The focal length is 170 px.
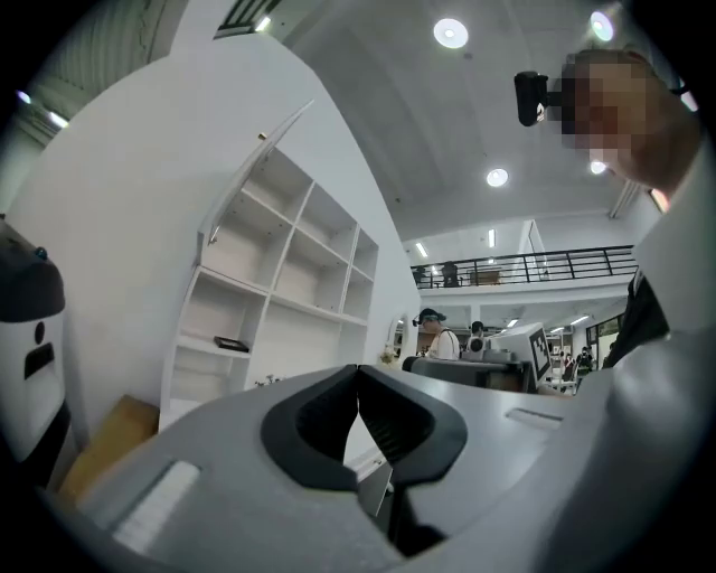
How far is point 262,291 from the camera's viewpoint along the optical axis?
60.2 centimetres

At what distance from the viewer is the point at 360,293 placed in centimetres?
125.6

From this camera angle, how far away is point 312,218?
3.648 ft

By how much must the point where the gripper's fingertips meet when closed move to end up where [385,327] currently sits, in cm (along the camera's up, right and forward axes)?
(-43.4, 31.7, 173.1)

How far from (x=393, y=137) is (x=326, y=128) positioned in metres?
3.532

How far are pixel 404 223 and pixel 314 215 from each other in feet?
17.150

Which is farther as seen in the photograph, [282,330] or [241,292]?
[282,330]

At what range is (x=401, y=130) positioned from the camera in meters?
3.359

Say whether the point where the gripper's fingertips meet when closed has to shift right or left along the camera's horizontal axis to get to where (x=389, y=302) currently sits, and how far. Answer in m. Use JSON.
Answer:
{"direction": "right", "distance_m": 0.389}

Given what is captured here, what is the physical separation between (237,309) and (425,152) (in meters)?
5.343

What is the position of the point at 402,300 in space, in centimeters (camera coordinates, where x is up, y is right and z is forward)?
(-23.0, 63.2, 227.7)

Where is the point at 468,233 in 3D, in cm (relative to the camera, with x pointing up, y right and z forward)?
(171.0, 377.5, 497.9)

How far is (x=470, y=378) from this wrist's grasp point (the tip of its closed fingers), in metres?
0.107

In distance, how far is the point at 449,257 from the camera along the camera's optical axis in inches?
238.83

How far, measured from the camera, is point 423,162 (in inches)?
156.97

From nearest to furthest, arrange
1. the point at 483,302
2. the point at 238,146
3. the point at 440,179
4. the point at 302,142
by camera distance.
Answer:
the point at 238,146
the point at 302,142
the point at 483,302
the point at 440,179

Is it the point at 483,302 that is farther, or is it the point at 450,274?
the point at 450,274

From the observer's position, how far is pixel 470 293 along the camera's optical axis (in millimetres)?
3923

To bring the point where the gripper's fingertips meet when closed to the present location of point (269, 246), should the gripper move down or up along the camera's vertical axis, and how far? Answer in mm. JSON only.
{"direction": "up", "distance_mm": 249}

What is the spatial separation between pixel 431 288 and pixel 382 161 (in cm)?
405.9

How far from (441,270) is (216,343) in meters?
5.444

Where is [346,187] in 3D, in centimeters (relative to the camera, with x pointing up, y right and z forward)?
(90.5, -9.5, 145.6)

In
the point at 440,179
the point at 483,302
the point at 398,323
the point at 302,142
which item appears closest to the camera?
the point at 302,142

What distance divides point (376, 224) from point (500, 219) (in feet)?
17.452

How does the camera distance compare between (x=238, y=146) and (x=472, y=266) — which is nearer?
(x=238, y=146)

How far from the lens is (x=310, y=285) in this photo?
1.079 meters

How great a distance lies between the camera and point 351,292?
1315 mm
